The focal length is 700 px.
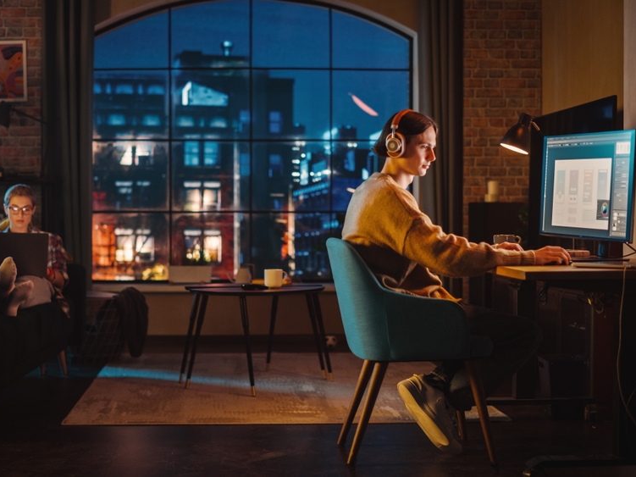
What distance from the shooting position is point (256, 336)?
5388 mm

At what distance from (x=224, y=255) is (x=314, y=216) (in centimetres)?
98

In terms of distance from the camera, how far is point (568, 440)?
2.90 meters

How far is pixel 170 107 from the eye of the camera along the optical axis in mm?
5631

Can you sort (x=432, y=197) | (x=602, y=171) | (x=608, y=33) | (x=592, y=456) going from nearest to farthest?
(x=592, y=456)
(x=602, y=171)
(x=608, y=33)
(x=432, y=197)

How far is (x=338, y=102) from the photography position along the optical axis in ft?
23.4

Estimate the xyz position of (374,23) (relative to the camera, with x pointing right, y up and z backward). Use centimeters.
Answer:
(45, 173, -568)

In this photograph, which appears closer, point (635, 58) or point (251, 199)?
point (635, 58)

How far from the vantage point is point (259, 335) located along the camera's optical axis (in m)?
5.40

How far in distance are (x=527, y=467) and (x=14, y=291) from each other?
2.36 metres

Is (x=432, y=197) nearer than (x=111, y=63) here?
Yes

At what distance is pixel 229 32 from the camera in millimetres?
7768

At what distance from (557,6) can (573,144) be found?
266 centimetres

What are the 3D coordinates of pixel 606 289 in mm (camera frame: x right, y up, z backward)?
(916, -162, -2292)

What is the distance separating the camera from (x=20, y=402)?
341 centimetres

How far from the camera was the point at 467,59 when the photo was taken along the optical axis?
5.41m

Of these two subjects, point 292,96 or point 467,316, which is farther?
point 292,96

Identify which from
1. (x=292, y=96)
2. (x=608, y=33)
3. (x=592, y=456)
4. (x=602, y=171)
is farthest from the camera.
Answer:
(x=292, y=96)

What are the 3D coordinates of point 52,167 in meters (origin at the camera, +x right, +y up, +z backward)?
(-1.98, 0.53, -5.14)

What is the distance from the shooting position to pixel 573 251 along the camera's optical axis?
9.15 feet

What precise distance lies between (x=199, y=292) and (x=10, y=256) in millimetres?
1061

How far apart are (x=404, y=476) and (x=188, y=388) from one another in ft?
5.51

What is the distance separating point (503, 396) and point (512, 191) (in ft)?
6.82
